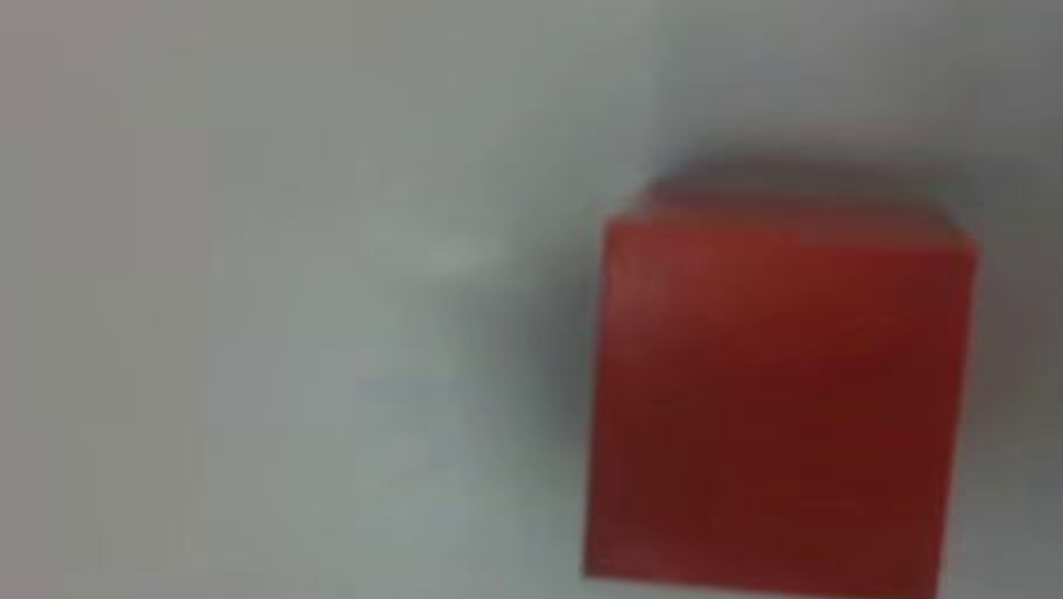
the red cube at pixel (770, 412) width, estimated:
40 mm
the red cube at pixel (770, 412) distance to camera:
153 mm
